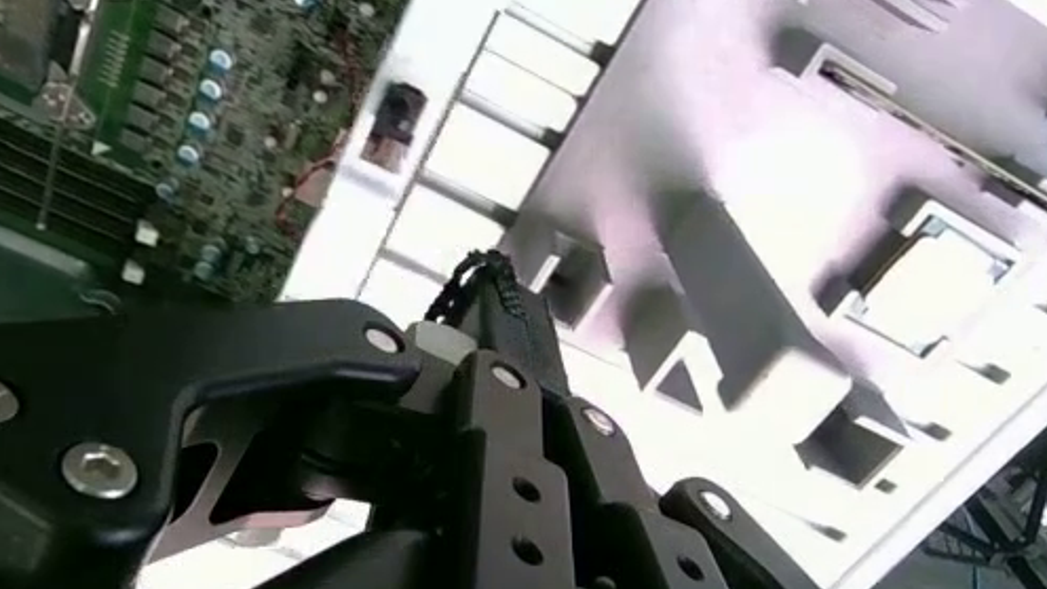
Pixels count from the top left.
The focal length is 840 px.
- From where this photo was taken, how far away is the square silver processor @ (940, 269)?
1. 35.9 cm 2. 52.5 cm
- 1
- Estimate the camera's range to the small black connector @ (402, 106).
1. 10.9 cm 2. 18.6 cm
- 2
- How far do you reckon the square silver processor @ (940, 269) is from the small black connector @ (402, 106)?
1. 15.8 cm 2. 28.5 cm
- 2
